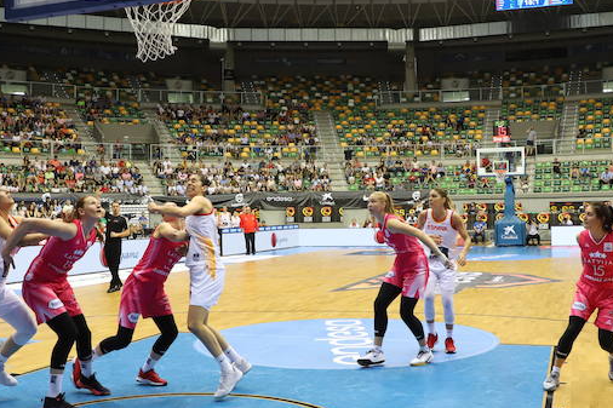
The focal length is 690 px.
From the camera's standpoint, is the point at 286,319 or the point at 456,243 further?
the point at 286,319

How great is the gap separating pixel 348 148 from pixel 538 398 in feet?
106

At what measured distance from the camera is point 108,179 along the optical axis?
30.4 m

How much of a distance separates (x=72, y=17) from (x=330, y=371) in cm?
3177

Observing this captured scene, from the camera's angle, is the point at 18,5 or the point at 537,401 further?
the point at 18,5

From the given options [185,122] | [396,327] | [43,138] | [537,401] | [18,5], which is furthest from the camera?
[185,122]

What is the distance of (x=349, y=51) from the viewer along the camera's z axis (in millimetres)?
45278

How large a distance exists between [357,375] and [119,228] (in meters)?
8.55

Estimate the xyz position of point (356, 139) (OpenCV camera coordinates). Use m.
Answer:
(2.92, -3.74, 39.73)

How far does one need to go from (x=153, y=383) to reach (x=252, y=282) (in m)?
9.80

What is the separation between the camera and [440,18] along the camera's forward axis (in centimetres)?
4165

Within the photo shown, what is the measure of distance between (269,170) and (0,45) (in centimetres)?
1718

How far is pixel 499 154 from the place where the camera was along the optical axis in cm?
2776

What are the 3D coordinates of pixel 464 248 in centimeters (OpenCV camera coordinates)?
(205, 58, 886)

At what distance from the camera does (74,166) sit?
30557 millimetres

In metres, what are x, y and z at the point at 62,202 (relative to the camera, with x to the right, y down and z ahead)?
(-9.56, -0.06, 27.09)

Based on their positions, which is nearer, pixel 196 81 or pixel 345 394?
pixel 345 394

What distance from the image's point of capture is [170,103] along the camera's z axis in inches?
1564

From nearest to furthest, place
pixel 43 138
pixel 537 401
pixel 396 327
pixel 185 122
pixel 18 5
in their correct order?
pixel 537 401 < pixel 18 5 < pixel 396 327 < pixel 43 138 < pixel 185 122

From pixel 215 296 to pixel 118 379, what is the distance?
1697mm

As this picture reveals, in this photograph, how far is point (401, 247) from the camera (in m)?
7.57

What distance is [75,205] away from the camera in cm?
639

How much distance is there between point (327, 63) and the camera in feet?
149
